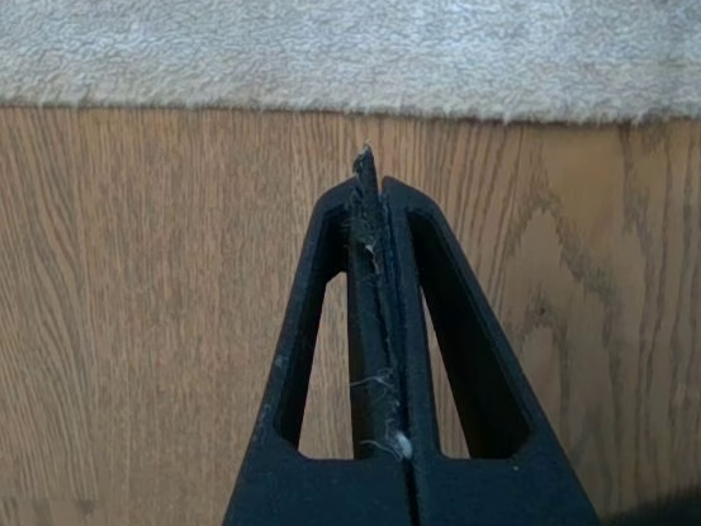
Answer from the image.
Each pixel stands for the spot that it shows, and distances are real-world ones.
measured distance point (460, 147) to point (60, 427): 320mm
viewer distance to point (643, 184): 478mm
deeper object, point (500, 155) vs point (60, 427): point (60, 427)
